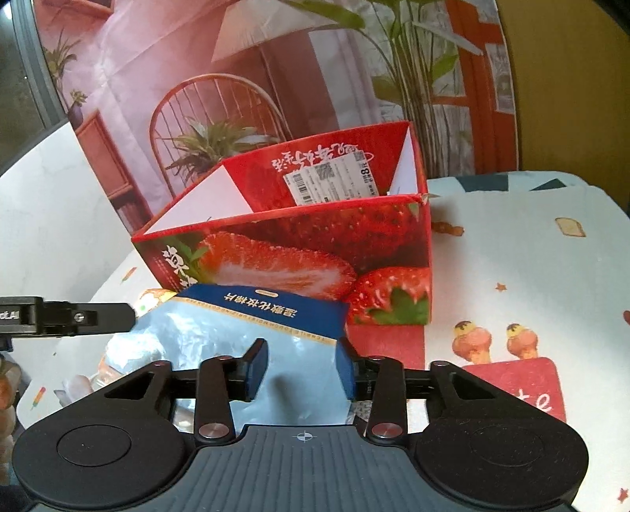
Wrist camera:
Q1. How far does point (405, 212) lie from the point of view of this shot?
A1. It's roughly 18.3 cm from the lens.

Q2. Need depth of point (417, 84) from the camera.
A2. Roughly 46.8 cm.

Q3. Which one's nearer, point (438, 266) or point (113, 138)?
A3. Point (438, 266) is closer.

